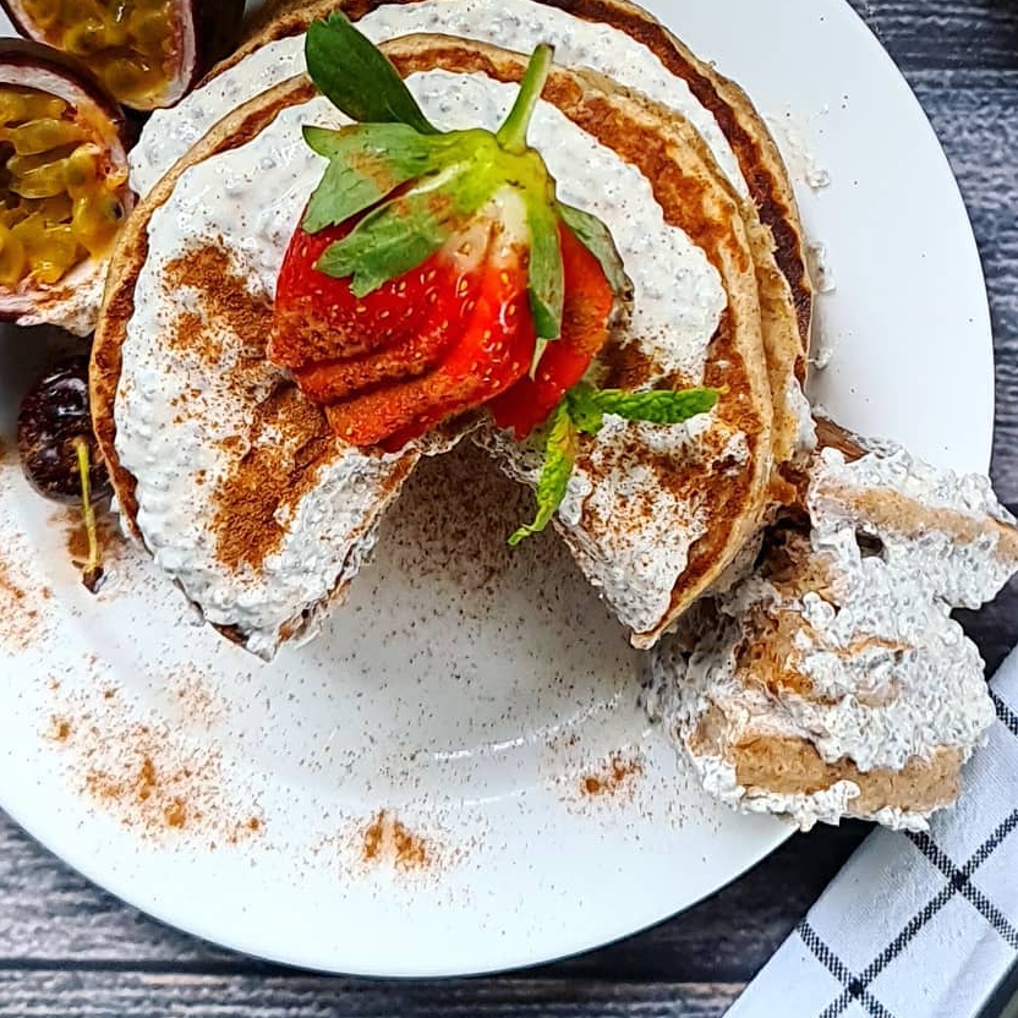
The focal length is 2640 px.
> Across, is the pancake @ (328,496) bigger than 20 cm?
No.
